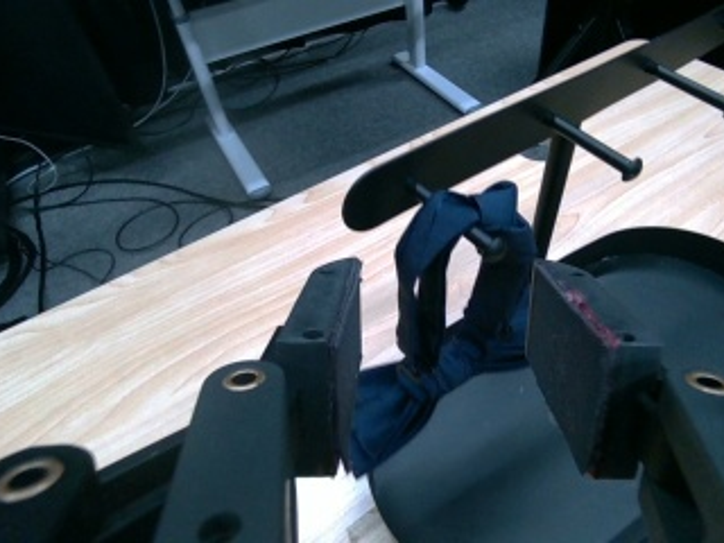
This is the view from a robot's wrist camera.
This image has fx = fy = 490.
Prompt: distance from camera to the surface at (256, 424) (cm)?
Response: 6.1 cm

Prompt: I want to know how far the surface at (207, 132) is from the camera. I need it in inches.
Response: 67.8 in

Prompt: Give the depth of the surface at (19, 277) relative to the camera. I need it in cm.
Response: 135.4 cm

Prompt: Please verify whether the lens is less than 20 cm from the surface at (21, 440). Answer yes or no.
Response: No

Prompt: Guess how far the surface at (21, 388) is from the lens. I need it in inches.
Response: 14.1 in

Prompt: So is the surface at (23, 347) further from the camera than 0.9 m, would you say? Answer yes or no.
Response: No

